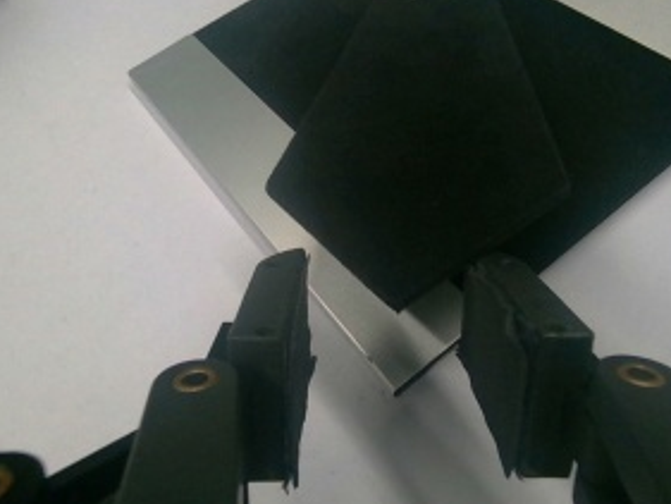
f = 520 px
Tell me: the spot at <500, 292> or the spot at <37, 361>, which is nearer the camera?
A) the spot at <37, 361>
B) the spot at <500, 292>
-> B
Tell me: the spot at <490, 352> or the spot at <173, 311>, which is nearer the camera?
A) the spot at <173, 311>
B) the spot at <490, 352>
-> B
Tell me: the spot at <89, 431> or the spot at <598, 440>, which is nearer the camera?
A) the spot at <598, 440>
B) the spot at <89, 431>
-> A
